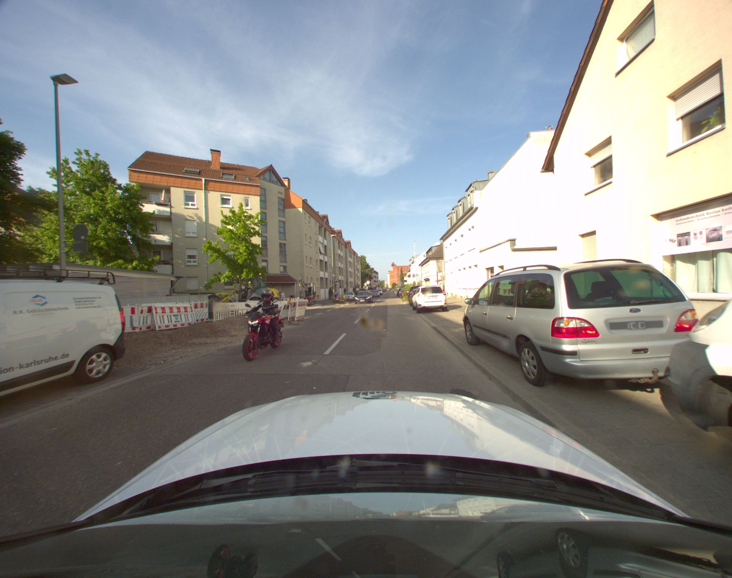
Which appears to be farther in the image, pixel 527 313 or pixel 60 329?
pixel 60 329

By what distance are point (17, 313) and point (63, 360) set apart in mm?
930

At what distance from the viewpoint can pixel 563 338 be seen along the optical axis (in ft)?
10.9

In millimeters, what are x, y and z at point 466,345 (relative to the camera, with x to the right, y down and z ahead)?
(2368, 1417, 6768)

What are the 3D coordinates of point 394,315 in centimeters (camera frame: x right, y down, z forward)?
(134, 160, 1584)

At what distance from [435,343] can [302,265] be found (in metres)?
29.1

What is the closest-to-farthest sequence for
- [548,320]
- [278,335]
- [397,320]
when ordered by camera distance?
[548,320]
[278,335]
[397,320]

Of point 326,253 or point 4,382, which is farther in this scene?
point 326,253

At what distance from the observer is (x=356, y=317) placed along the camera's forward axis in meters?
15.3

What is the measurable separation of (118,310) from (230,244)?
25.2 m

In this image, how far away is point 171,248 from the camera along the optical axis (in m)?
27.0

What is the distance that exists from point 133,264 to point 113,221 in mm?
4160

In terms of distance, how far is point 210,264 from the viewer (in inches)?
1076

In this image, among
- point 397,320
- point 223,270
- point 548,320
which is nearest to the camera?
point 548,320

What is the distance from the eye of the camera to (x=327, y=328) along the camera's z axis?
1105 centimetres

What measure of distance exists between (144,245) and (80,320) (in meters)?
24.2

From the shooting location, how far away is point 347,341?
7909mm

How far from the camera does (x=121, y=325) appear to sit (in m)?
5.34

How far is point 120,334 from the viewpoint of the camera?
5296 millimetres

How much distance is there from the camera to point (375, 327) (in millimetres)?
10920

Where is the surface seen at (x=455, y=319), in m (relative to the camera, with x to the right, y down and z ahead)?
(3.80, 1.39, 12.26)

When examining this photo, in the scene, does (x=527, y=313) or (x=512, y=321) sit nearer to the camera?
(x=527, y=313)

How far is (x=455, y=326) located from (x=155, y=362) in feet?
28.7
